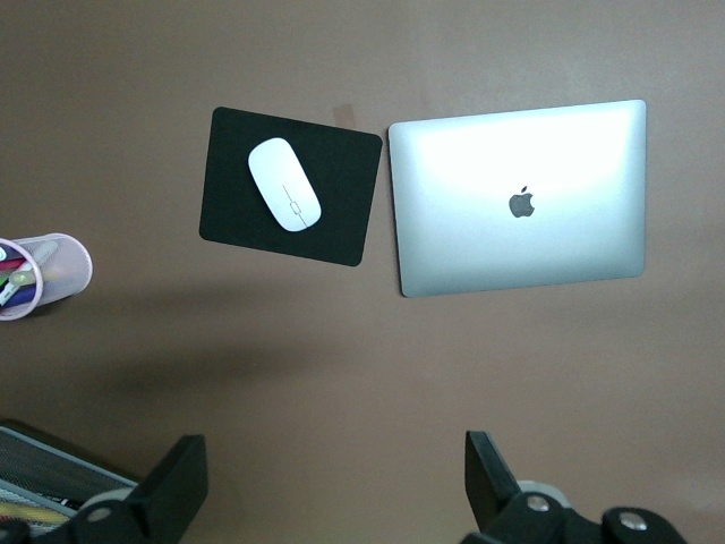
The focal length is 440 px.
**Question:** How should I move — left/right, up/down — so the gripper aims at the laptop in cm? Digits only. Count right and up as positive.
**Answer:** 19.0, 12.4

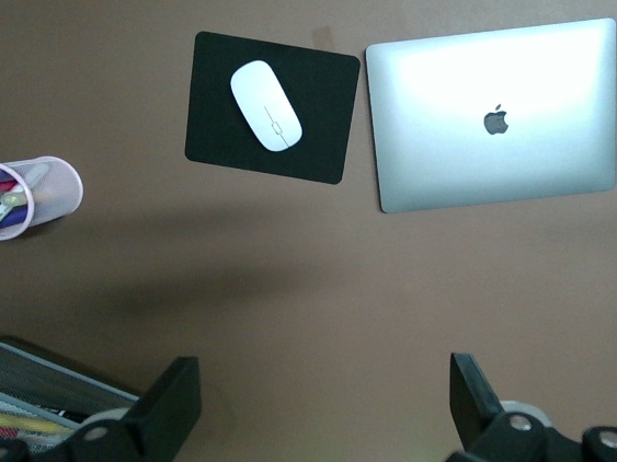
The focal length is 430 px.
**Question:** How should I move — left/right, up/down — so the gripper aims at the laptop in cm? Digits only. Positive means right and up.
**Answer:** 17.7, 13.9

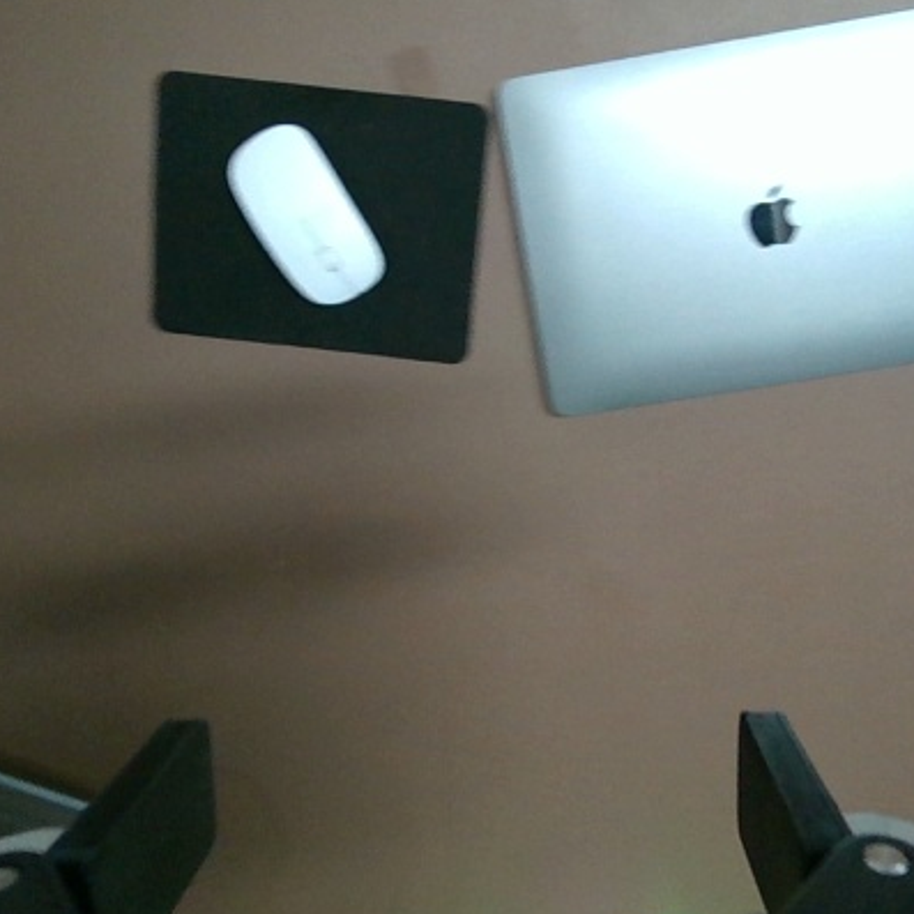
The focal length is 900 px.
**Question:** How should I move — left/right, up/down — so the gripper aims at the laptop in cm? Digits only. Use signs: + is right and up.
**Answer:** 14.9, 14.4

